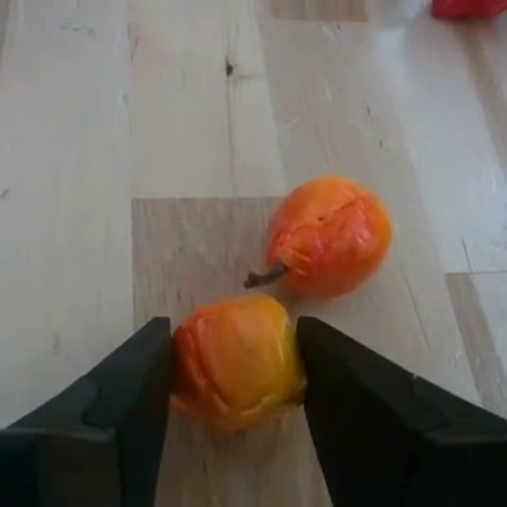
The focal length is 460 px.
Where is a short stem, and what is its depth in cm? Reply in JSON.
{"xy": [269, 275], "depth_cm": 10.5}
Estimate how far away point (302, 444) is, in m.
0.11
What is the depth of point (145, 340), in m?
0.09
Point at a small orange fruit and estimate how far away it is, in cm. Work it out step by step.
Pixel: (238, 372)
Opposite edges: (218, 302), (247, 427)
Apparent size = √((247 − 218)² + (427 − 302)²) = 128 px
Actual size ≈ 2.6 cm
Distance = focal length × actual size / apparent size = 460 × 2.6 / 128 = 9.3 cm
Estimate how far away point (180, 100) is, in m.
0.15
